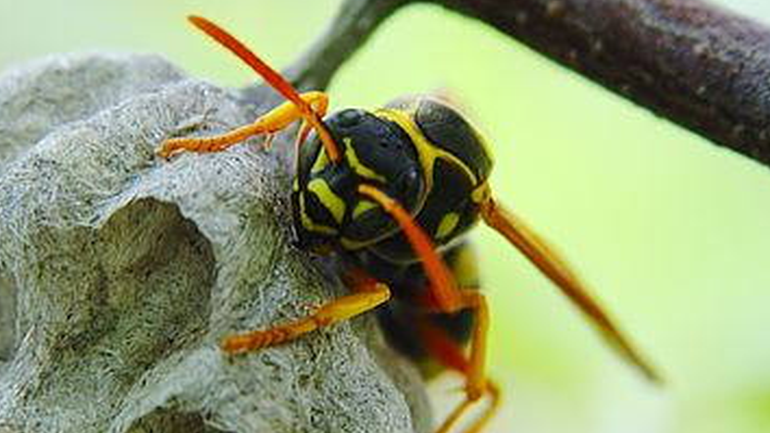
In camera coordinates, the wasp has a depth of 9.3 cm.
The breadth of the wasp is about 0.9 cm.
